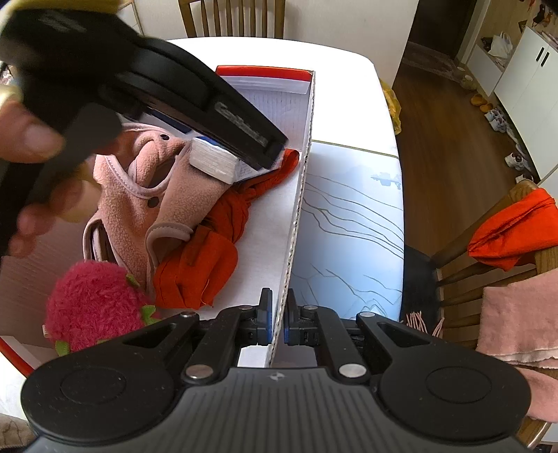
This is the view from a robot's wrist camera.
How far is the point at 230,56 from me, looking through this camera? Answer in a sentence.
The point at 230,56 is at a depth of 376 mm.

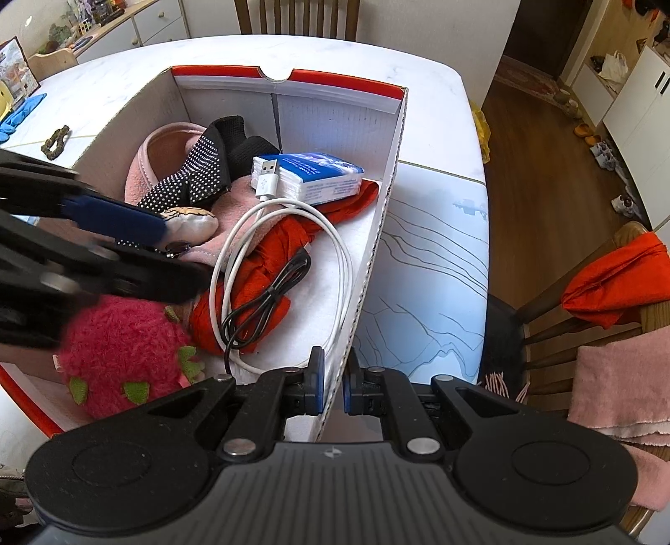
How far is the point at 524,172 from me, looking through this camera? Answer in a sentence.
The point at 524,172 is at a depth of 1285 mm.

